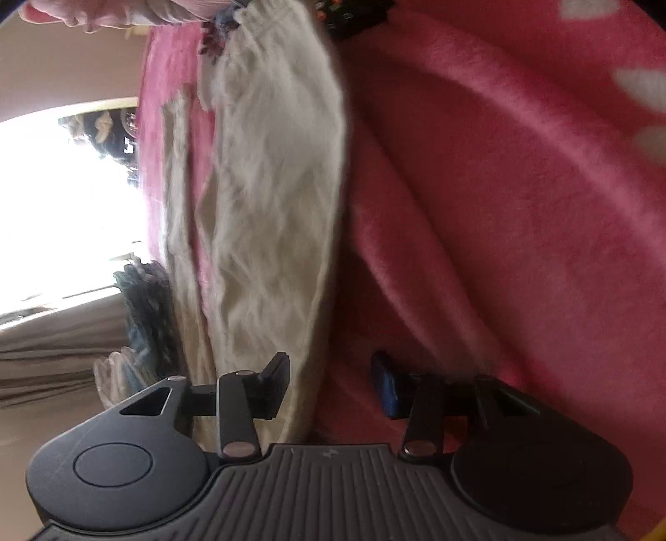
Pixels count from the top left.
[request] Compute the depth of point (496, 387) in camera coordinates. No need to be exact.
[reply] Approximately 0.08 m.
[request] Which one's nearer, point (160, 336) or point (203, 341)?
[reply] Point (203, 341).
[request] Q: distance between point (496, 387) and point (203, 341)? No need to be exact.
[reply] Approximately 0.39 m.
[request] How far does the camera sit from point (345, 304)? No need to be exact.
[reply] Approximately 0.16 m.
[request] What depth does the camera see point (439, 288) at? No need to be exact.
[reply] Approximately 0.11 m.
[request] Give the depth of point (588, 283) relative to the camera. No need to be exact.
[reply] Approximately 0.07 m.
